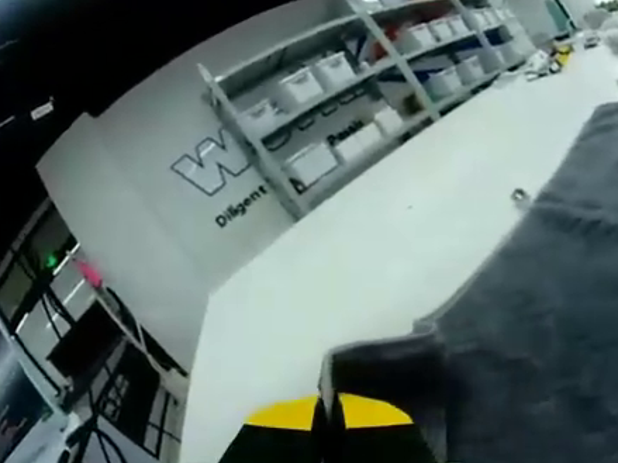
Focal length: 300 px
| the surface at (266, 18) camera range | 2.648 m |
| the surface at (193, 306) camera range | 2.433 m |
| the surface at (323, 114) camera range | 2.835 m |
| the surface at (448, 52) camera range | 3.202 m |
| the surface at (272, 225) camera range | 2.737 m |
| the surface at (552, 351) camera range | 0.120 m |
